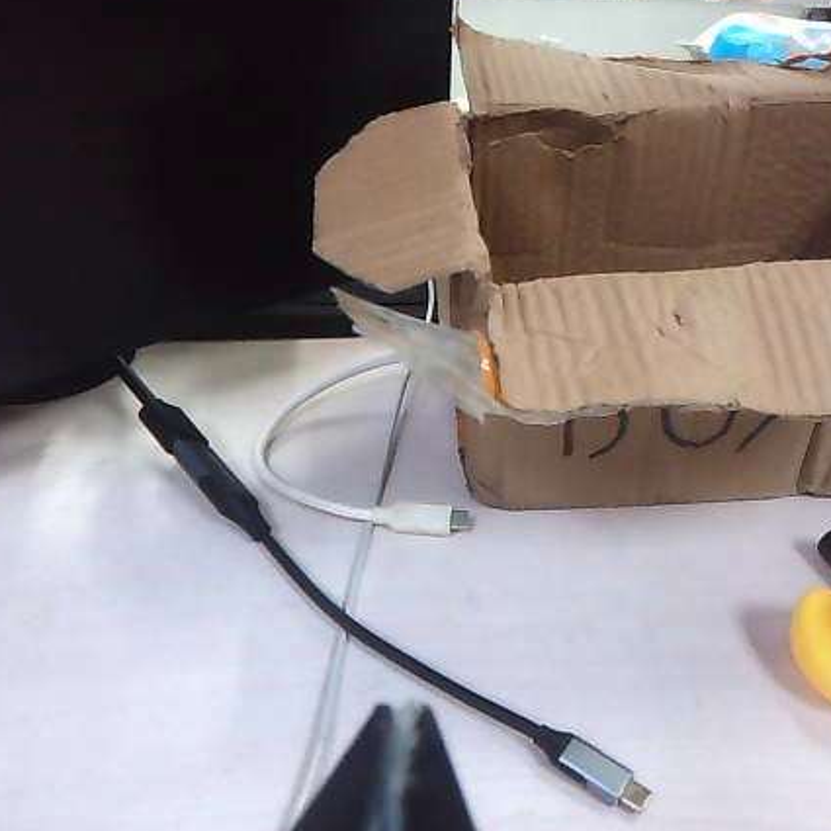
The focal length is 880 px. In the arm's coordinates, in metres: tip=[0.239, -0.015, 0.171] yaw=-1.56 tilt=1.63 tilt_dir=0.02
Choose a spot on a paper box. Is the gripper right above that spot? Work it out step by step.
Paper box: at (734, 327)
Where the gripper would land: below the image
Error right in the image: about 0.081 m
Error up in the image: about 0.177 m
Image right, in the arm's axes = (cos(yaw), sin(yaw)) = (cos(-1.56), sin(-1.56)) = (0.011, -1.000)
Image up, in the arm's axes = (-sin(yaw), cos(yaw)) = (1.000, 0.011)
Move = error right * image right + error up * image up = 0.081 * (0.011, -1.000) + 0.177 * (1.000, 0.011) = (0.178, -0.079) m
Target = tip + move = (0.239, -0.015) + (0.178, -0.079) = (0.417, -0.094) m
Distance to move = sqrt(0.178^2 + (-0.079)^2) = 0.195 m
Lined up (within 0.02 m)? 0.195 >= 0.02, so no
